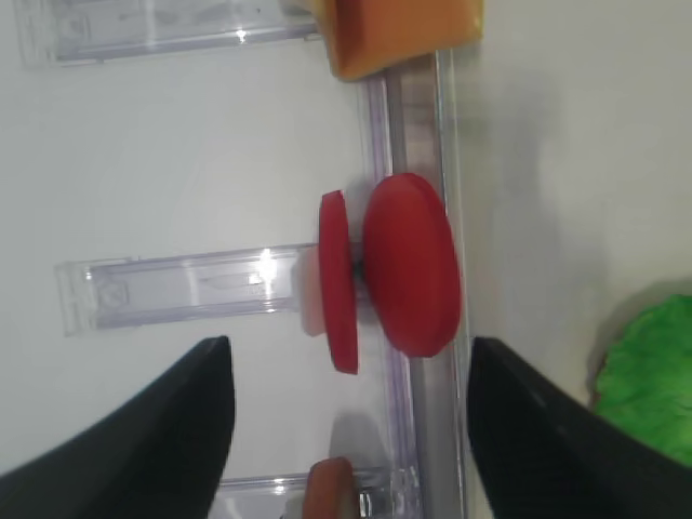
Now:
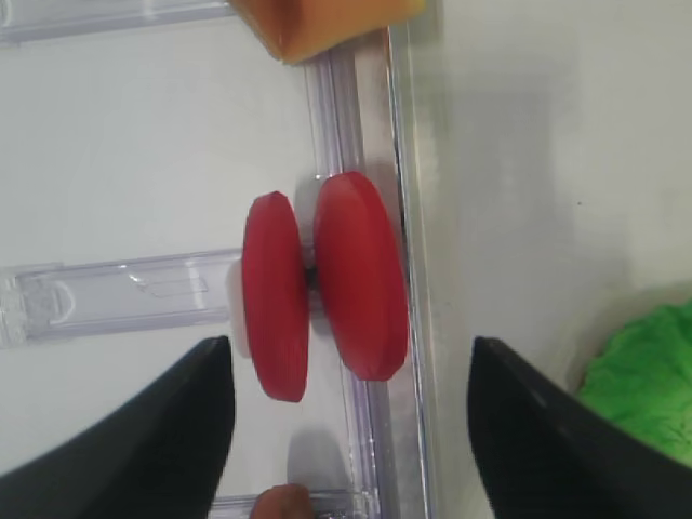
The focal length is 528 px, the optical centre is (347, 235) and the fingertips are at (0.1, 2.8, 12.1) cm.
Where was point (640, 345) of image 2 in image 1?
[654, 330]
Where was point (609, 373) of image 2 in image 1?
[627, 355]
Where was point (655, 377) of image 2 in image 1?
[668, 359]
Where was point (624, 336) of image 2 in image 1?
[640, 322]
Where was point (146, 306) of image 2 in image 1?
[208, 297]
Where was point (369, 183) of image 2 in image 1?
[425, 181]
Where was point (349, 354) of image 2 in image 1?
[400, 333]
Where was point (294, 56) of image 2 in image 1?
[353, 73]
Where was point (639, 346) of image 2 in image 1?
[653, 331]
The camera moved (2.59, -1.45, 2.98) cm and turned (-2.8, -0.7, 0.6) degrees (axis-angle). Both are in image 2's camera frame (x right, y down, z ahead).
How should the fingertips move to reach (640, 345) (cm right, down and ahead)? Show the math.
Same point in image 1: (654, 330)
Lens distortion: small
Corrected for the turn = (654, 330) rotated by (2.8, 0.7, -0.6) degrees = (661, 301)
Disparity in y = 301 − 345 = -44 px
Pixels from centre = 301 − 235 = 66 px
Depth = (focal length × move down − pixels from centre × move ahead) / disparity = (528 × (-1.45) − 66 × 2.98) / (-44) = (-765.6 − 196.68) / (-44) = -962.28 / (-44) = 21.9 cm
Right of the camera ≈ 12.0 cm
Down from the camera ≈ 4.5 cm
Offset = (right, down, depth) − fingertips = (12.0, 4.5, 21.9) − (0.1, 2.8, 12.1) = (11.9, 1.7, 9.8) cm
Between the fingers? no
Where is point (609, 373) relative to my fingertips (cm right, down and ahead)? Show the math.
Same point in image 1: (627, 355)
Lens distortion: small
Corrected for the turn = (627, 355) rotated by (2.8, 0.7, -0.6) degrees = (634, 326)
Disparity in y = 326 − 373 = -47 px
Pixels from centre = 326 − 235 = 91 px
Depth = (focal length × move down − pixels from centre × move ahead) / disparity = (528 × (-1.45) − 91 × 2.98) / (-47) = (-765.6 − 271.18) / (-47) = -1036.78 / (-47) = 22.1 cm
Right of the camera ≈ 10.8 cm
Down from the camera ≈ 5.7 cm
Offset = (right, down, depth) − fingertips = (10.8, 5.7, 22.1) − (0.1, 2.8, 12.1) = (10.7, 2.9, 10.0) cm
Between the fingers? no
